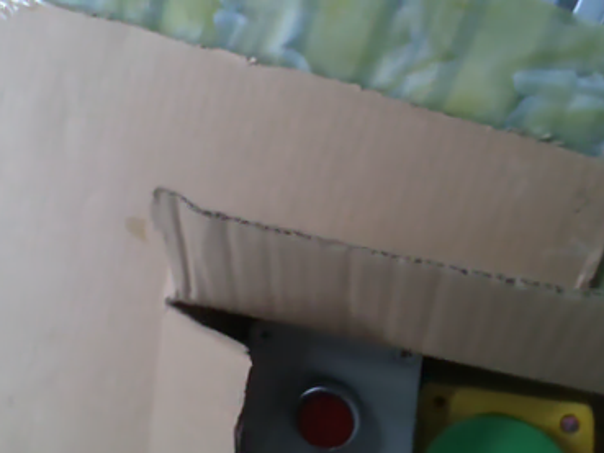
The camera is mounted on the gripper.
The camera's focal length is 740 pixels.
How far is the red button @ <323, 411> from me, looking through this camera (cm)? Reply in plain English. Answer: The distance between the lens and the red button @ <323, 411> is 28.7 centimetres.
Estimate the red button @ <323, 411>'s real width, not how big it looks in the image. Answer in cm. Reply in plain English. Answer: The red button @ <323, 411> is roughly 2.2 centimetres across.
